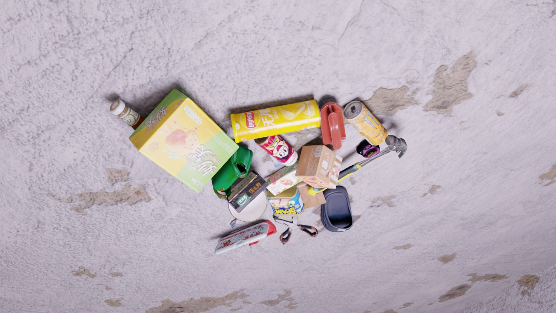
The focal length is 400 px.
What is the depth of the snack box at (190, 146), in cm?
93.2
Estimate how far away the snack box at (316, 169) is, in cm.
110.2
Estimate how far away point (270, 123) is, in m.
0.94
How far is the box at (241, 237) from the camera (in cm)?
137.9
